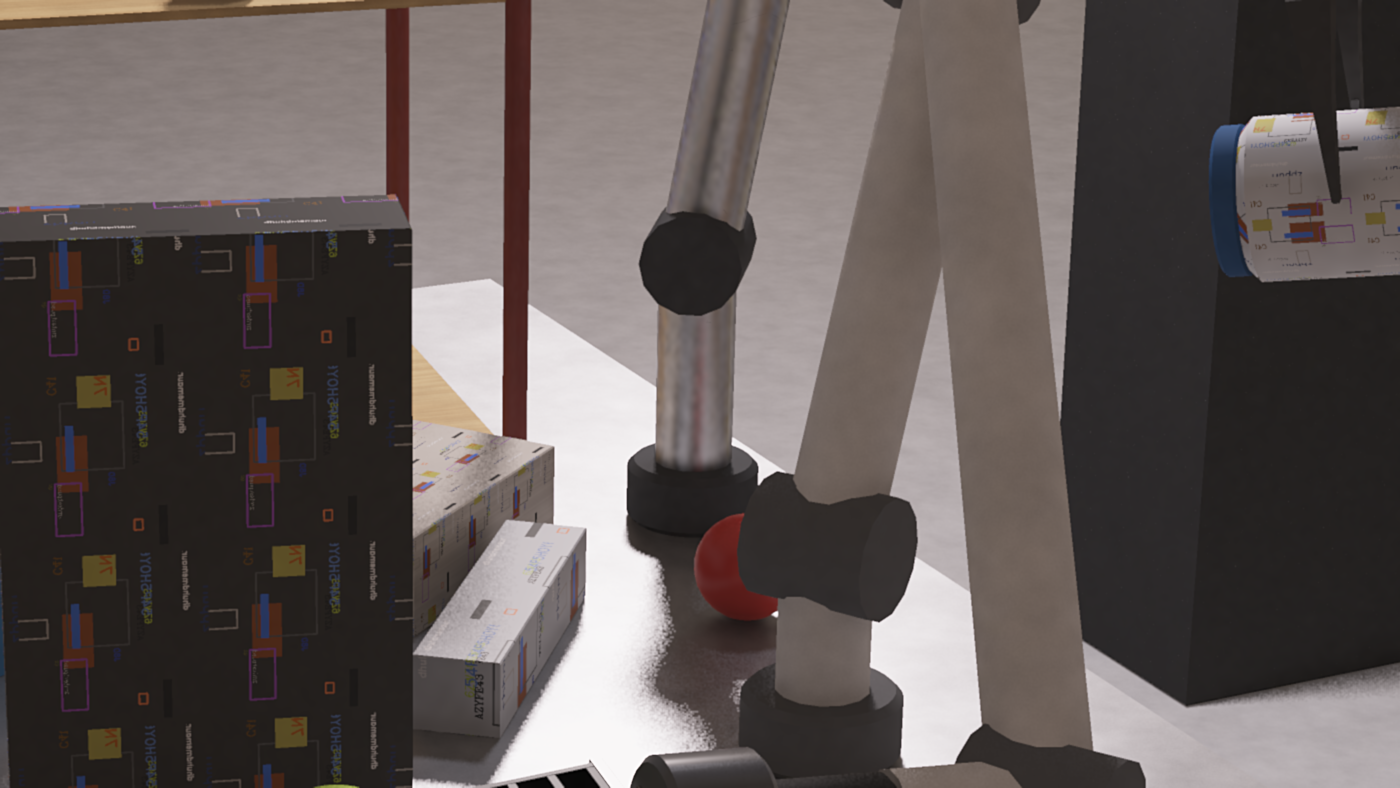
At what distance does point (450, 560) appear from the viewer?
74.82 inches

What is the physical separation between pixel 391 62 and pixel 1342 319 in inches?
66.39

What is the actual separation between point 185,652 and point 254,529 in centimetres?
6.6

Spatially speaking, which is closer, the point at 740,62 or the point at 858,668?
the point at 858,668

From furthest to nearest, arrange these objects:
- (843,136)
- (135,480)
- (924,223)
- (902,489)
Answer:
(843,136) → (902,489) → (924,223) → (135,480)

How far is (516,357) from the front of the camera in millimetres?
2097

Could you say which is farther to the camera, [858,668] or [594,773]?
[858,668]

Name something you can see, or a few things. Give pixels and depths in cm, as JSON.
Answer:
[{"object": "box", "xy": [499, 629], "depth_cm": 178.6}]

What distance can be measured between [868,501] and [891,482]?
0.028 metres

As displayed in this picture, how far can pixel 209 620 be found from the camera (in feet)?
5.302

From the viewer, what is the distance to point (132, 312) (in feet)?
5.127

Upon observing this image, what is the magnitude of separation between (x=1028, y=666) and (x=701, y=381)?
0.534m

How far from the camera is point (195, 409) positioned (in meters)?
1.583

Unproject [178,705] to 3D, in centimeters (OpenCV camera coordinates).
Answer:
(-23.6, 14.1, 162.6)

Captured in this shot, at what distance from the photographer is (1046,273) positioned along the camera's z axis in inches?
207.60

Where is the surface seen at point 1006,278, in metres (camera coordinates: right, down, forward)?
(0.137, -0.052, 1.604)

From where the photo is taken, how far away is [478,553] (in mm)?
1929

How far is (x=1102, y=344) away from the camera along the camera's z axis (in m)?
3.840
